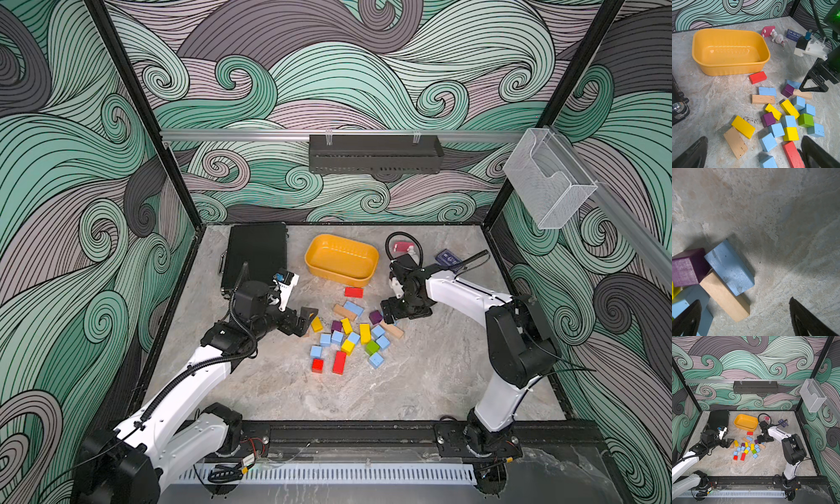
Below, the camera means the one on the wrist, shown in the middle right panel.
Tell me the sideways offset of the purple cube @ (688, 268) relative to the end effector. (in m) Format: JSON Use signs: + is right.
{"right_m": -0.06}
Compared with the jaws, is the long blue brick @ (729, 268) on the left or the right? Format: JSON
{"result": "left"}
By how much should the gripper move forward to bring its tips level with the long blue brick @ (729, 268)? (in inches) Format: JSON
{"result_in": 1}
